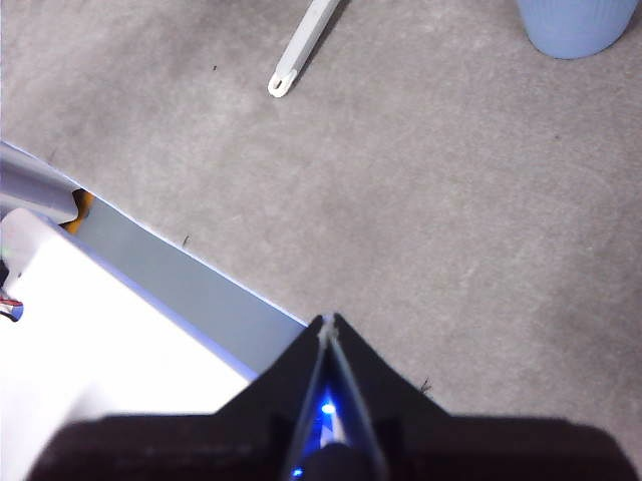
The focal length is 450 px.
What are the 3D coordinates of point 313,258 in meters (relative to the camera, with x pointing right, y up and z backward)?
(-0.011, -0.013, -0.316)

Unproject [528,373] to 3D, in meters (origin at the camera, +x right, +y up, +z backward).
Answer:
(0.106, -0.072, -0.243)

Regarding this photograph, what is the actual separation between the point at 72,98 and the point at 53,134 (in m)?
0.044

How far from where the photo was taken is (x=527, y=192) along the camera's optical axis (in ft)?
0.873

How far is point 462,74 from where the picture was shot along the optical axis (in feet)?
0.991

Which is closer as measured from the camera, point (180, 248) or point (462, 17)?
point (462, 17)

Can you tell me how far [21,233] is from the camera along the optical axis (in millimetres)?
461

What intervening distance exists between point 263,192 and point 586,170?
217 mm

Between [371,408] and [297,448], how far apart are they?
0.013m

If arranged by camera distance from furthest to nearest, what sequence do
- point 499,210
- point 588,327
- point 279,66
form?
point 279,66 > point 499,210 > point 588,327

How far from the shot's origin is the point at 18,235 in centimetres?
46.2

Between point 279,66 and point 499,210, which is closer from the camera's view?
point 499,210

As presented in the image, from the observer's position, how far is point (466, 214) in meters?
0.278

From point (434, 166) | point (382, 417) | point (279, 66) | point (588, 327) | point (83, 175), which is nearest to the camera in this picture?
point (382, 417)

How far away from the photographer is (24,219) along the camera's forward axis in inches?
18.21

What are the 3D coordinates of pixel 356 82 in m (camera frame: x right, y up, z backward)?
(0.021, 0.117, -0.337)

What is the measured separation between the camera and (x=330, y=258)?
311 mm

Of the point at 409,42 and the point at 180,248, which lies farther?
the point at 180,248

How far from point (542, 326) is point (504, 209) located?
0.070 metres

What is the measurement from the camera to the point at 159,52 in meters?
0.445

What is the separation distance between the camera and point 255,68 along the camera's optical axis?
1.261 ft

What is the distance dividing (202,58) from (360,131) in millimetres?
188

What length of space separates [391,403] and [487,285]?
0.671 ft
